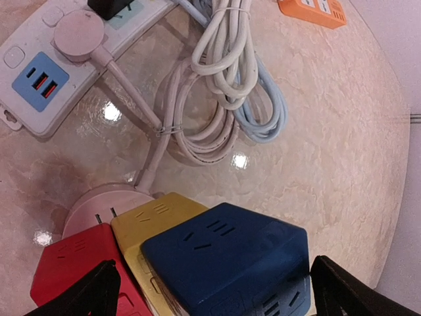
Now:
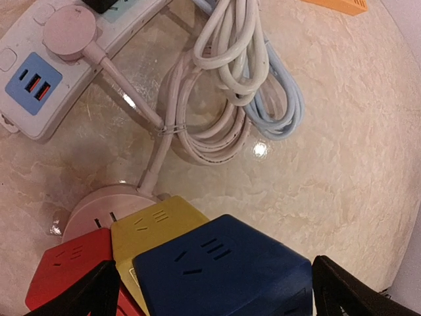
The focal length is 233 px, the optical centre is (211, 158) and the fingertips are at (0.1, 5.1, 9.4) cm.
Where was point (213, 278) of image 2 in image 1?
[224, 250]
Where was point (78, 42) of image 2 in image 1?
[87, 45]
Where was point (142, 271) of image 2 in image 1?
[153, 253]
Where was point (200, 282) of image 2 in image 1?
[213, 255]
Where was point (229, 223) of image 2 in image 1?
[229, 208]
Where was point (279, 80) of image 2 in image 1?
[265, 88]
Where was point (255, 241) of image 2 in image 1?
[256, 219]
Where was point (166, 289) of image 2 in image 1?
[180, 264]
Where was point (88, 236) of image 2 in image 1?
[89, 230]
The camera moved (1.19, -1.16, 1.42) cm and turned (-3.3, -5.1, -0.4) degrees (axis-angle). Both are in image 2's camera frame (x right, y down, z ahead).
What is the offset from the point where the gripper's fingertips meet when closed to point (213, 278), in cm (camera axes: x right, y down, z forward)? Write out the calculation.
In image 1: (224, 250)
Lens distortion: too large to triangulate
Depth by eye ~ 7.7 cm
Right of the camera ~ 0.1 cm
Down from the camera ~ 4.3 cm
From the fingertips = (right, down, depth) - fingertips = (0.1, 4.3, 7.7) - (0.1, 5.1, 9.4) = (0.0, -0.8, -1.7) cm
Would the fingertips close on that exact spot? maybe
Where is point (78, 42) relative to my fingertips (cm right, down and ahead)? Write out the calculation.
In image 1: (87, 45)
Lens distortion: too large to triangulate
Depth by eye ~ 11.6 cm
Right of the camera ~ -8.2 cm
Down from the camera ~ -7.2 cm
From the fingertips = (right, down, depth) - fingertips = (-8.2, -7.2, 11.6) - (0.1, 5.1, 9.4) = (-8.3, -12.3, 2.2) cm
Would the fingertips close on that exact spot? no
